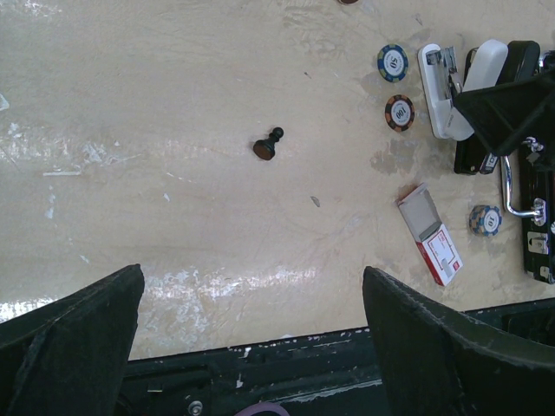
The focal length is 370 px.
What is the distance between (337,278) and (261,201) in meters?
0.122

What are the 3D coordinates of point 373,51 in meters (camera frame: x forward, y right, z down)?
(0.394, 0.101, -0.165)

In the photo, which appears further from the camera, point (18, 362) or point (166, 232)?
point (166, 232)

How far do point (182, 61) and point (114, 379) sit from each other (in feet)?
0.886

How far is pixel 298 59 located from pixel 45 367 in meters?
0.339

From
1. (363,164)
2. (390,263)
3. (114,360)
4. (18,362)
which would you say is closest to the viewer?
(18,362)

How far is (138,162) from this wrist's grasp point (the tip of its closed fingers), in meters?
0.203

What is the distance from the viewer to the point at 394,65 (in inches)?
15.85

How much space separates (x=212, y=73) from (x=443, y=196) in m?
0.305

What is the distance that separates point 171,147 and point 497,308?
47.6cm

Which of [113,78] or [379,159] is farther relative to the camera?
[379,159]

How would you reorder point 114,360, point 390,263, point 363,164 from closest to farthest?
point 114,360 < point 363,164 < point 390,263

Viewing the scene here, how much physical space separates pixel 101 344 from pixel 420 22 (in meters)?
0.448

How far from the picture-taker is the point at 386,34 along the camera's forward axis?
1.308ft

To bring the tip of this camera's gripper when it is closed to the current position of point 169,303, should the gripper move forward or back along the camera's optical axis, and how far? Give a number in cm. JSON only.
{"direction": "forward", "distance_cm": 18.1}

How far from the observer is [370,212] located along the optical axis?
16.12 inches

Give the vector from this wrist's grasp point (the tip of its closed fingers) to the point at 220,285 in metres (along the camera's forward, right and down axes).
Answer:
(0.199, -0.043, 0.047)

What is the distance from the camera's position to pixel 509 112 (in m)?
0.309

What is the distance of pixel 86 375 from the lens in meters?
0.099

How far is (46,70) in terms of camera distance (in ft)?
0.910

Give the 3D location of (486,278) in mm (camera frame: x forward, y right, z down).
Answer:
(495, 278, 94)

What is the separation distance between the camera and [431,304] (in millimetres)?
102

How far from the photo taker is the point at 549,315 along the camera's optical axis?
0.536m

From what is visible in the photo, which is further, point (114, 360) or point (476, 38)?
point (476, 38)

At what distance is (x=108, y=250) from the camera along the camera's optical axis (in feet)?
1.001

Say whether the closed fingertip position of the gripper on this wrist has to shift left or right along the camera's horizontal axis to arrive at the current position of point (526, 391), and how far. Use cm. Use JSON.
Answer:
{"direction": "right", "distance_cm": 4.7}

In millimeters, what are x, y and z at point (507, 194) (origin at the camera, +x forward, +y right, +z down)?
(486, 300, -17)
